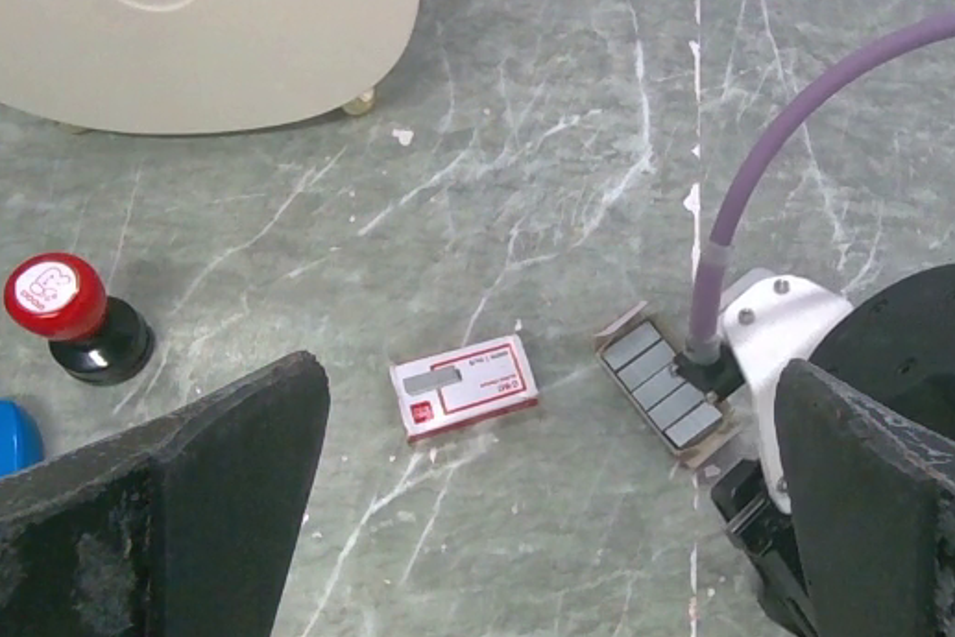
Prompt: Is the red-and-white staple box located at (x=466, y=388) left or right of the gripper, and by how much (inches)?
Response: Left by 2.1 in.

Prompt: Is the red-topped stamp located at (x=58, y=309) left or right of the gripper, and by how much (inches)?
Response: Left by 8.3 in.

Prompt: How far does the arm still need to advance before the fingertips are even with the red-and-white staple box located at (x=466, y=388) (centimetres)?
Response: 13.0 cm.

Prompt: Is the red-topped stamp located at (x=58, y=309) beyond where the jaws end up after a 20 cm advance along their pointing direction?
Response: Nope.

